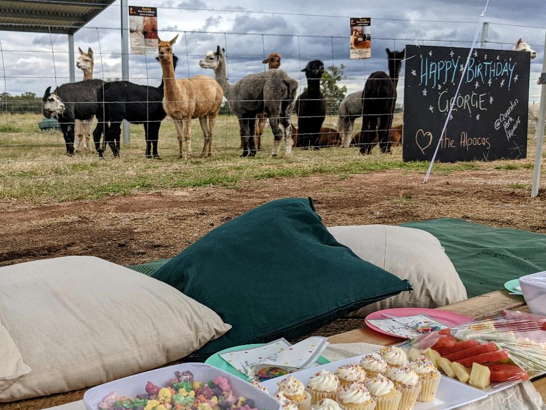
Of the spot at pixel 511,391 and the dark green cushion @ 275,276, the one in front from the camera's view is the spot at pixel 511,391.
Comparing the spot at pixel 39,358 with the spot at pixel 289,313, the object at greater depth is the spot at pixel 289,313.
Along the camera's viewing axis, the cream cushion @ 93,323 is 1.65 meters out.
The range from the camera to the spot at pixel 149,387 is 1.20 meters.
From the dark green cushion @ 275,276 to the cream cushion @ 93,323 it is 0.38 meters.
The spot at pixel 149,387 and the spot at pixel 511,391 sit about 0.52 meters from each other.
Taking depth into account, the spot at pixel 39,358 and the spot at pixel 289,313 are 0.49 meters apart.
